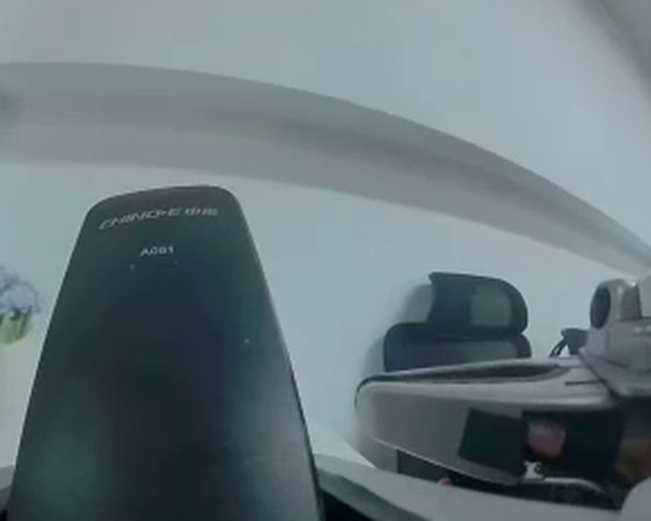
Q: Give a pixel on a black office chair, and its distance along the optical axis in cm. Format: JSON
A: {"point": [461, 322], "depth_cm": 97.9}
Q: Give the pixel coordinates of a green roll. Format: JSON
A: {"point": null}
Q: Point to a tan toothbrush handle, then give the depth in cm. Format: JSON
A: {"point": null, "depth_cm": null}
